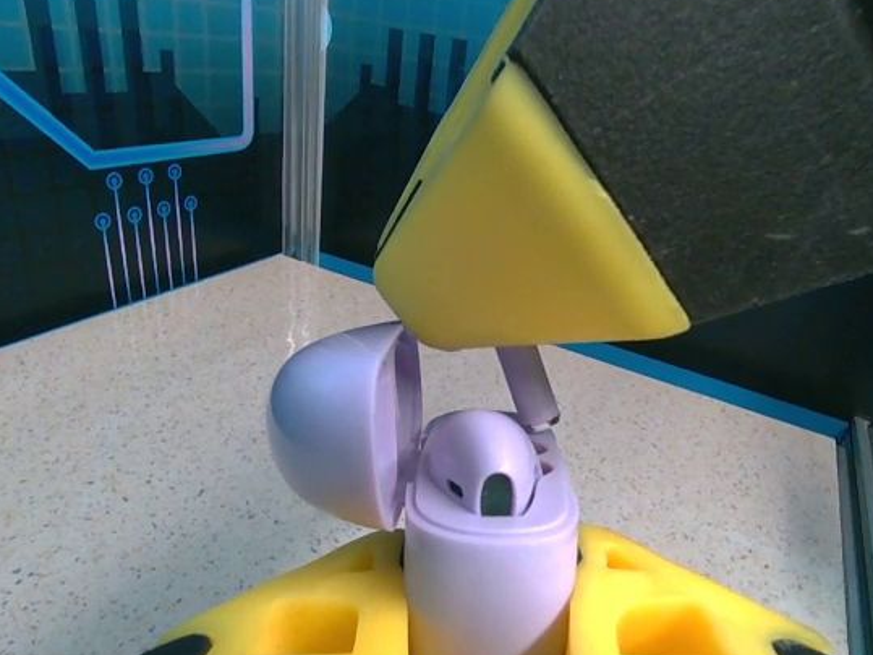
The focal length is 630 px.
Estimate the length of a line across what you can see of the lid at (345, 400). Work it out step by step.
Real size ≈ 2.2 cm
Edge pixels: (345, 331), (345, 519)
Apparent size = 519 - 331 = 188 px
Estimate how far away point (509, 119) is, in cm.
6.4
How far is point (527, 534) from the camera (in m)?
0.064
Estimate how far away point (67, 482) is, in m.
0.427
